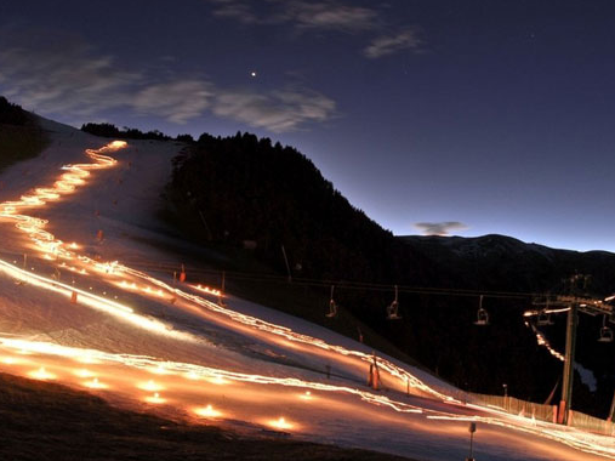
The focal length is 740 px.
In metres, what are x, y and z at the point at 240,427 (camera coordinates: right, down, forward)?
(-1.17, 3.46, 13.15)

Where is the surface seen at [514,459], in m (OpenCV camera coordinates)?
(4.37, 4.81, 15.62)

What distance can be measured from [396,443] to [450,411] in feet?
32.2

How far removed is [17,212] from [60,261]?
14.4 metres

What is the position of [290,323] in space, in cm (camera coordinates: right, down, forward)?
(-82, 452, 3630)

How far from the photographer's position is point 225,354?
22.6m

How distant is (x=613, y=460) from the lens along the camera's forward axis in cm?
1776

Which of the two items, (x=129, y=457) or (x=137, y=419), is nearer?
(x=129, y=457)

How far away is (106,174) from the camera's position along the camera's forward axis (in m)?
64.9

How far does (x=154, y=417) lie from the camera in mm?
12573

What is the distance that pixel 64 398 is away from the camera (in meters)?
12.5

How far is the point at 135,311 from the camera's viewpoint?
24.8 metres

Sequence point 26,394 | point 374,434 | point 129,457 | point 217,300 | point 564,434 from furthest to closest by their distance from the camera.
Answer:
point 217,300, point 564,434, point 374,434, point 26,394, point 129,457

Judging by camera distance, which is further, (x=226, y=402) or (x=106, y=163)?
(x=106, y=163)

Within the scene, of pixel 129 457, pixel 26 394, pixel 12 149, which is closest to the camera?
pixel 129 457

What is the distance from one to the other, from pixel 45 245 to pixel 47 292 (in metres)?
11.1

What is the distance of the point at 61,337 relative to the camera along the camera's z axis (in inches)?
771

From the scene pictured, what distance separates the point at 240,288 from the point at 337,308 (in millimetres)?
9461

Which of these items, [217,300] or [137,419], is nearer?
[137,419]

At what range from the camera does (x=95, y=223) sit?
44132 mm

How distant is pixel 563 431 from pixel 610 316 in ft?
24.1

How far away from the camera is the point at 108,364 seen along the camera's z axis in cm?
1801

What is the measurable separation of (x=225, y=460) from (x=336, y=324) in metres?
33.9
